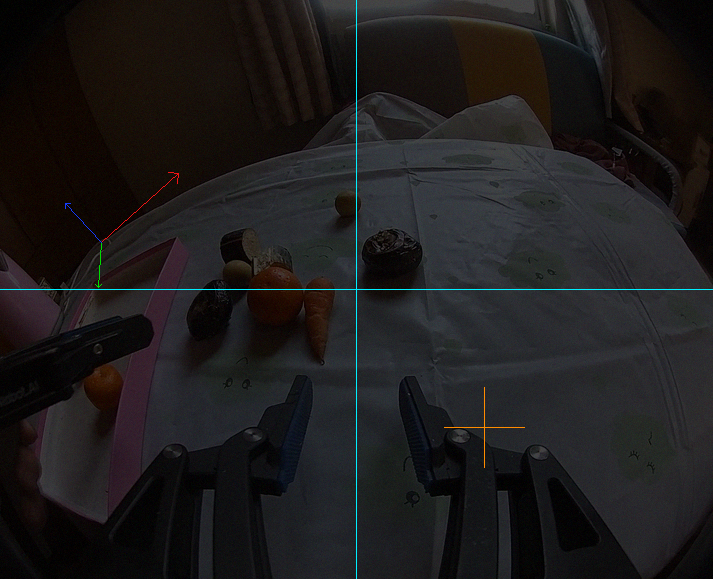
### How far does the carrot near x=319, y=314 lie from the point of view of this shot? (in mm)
171

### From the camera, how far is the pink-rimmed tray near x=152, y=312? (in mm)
194

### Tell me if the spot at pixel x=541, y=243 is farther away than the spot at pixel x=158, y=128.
no

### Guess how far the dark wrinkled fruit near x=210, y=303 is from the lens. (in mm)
180

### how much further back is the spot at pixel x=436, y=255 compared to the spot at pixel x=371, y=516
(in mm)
101

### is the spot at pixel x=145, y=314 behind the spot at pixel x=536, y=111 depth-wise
no

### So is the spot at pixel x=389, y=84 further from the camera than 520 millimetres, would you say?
yes

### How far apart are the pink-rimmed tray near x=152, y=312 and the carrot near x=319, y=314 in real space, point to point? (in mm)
157

